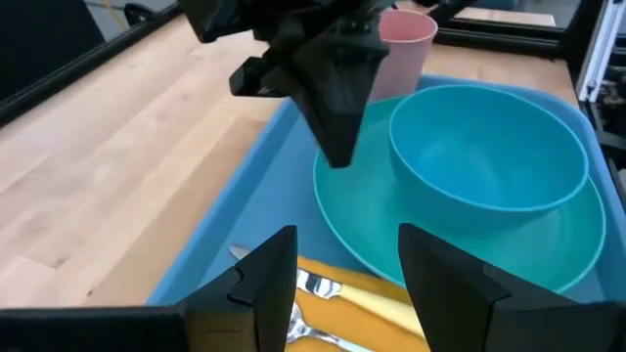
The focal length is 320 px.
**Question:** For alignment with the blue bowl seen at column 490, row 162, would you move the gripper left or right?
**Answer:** right

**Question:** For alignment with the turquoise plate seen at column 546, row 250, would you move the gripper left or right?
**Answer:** right

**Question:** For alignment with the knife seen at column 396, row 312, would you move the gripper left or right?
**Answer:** right

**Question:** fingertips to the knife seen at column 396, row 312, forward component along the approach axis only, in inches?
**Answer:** 3.5 inches

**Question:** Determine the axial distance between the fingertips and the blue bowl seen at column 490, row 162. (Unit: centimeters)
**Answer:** 19.7 centimeters

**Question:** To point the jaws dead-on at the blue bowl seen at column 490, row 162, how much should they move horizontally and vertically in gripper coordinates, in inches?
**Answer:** right: 6.3 inches / down: 1.3 inches

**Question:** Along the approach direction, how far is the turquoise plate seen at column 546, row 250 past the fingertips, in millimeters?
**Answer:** 130 millimeters

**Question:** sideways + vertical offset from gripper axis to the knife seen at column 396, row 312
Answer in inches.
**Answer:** right: 2.0 inches / down: 4.6 inches

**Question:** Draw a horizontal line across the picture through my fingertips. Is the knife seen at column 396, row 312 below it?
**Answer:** yes

